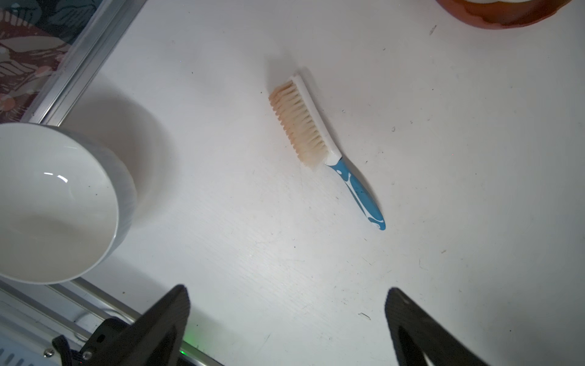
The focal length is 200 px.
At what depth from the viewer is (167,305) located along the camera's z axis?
8.0cm

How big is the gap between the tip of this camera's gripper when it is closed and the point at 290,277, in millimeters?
172

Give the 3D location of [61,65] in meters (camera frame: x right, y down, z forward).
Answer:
(-0.257, -0.120, 0.231)

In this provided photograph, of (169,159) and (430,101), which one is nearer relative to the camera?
(169,159)

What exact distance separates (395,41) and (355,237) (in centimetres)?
21.7

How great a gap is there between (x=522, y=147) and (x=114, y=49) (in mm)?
484

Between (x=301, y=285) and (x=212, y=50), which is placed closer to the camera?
(x=212, y=50)

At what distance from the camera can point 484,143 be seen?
0.842ft

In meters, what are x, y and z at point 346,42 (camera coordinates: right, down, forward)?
(0.063, -0.139, 0.224)

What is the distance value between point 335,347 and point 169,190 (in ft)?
0.931

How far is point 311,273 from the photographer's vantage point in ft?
0.842

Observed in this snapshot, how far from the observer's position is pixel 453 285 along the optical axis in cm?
28.1

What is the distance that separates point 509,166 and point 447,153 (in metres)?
0.091

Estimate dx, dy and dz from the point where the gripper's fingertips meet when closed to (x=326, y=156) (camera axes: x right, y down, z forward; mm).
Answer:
(38, -71, 112)

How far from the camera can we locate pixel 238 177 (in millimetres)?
232

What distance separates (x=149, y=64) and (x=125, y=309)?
0.849 feet

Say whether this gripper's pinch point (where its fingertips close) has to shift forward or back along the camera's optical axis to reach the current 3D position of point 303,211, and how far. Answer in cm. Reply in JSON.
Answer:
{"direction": "forward", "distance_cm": 15.0}

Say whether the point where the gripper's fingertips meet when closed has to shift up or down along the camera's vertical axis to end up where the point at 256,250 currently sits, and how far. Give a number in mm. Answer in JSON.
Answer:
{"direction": "down", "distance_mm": 29}

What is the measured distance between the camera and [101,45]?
0.693 ft

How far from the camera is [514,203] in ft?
0.894

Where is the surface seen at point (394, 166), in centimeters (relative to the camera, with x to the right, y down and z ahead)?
(12.8, -1.4, 24.9)

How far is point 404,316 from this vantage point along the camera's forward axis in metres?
0.081

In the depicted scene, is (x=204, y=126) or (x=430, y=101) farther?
(x=430, y=101)

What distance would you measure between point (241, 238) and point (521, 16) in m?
0.390

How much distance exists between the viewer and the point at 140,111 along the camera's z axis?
21.2cm
